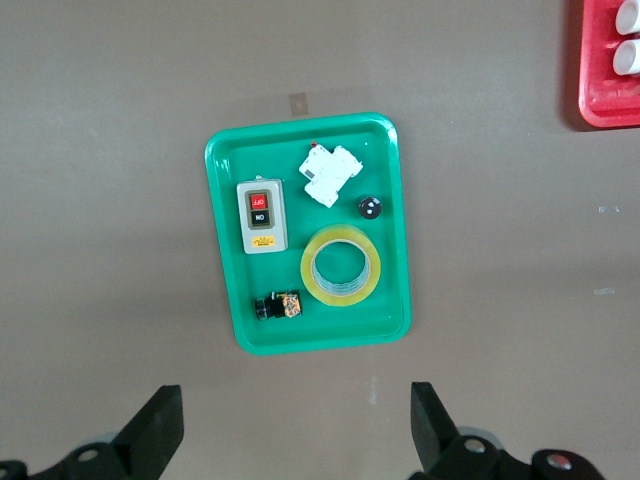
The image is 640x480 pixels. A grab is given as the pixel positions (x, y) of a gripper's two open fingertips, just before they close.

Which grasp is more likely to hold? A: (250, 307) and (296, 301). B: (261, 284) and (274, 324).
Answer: B

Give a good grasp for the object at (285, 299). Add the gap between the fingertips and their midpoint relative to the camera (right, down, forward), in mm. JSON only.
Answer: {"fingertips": [[276, 284], [281, 318]], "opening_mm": 55, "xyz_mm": [-67, 88, 592]}

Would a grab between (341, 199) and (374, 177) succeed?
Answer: No

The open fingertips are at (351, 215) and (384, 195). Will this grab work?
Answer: Yes

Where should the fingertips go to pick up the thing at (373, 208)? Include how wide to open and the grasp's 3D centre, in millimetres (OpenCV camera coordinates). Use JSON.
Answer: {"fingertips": [[355, 218], [381, 193]], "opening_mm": 51, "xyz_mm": [64, -54, 547]}

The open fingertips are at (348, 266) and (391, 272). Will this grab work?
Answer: Yes

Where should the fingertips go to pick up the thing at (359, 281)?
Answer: [[295, 267], [323, 264]]

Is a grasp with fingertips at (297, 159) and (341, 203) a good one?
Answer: Yes

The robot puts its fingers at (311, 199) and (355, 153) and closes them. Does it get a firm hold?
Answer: Yes

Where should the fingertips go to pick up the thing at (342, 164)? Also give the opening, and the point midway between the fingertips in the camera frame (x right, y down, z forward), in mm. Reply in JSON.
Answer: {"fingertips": [[301, 151], [348, 188]], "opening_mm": 83, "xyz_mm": [3, -105, 549]}

